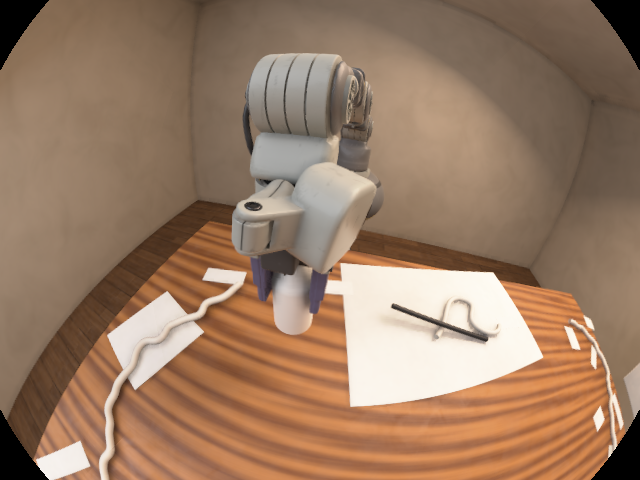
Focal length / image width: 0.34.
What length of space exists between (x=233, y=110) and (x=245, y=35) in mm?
830

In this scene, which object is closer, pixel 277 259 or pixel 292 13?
pixel 277 259

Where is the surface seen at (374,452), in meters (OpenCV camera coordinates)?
(0.095, 0.371, 0.243)

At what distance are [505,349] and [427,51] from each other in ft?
7.006

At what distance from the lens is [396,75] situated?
1419mm

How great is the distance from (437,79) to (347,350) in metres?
2.107

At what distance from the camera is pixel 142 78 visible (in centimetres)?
108.2

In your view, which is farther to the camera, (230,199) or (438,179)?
(230,199)

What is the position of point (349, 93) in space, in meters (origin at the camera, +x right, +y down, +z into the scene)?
(0.020, -0.099, 0.124)

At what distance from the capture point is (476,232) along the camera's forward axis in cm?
203.3

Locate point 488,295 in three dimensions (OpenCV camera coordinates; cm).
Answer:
(59.1, 19.5, 58.8)

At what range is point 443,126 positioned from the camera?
5.138 ft

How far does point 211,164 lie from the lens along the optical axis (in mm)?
2224

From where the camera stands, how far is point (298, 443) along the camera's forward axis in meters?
0.255

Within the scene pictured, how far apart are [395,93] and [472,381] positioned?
200.3cm

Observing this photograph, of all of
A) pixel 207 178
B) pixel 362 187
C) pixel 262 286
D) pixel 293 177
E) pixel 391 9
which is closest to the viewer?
pixel 362 187

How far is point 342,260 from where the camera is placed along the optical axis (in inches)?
26.80

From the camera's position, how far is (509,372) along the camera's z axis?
344 mm

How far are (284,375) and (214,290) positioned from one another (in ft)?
0.945

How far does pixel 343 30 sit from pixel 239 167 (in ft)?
5.759

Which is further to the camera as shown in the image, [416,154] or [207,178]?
[207,178]

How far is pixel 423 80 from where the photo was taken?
1383 millimetres

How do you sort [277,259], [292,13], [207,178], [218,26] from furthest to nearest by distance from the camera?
[207,178] > [218,26] > [292,13] > [277,259]
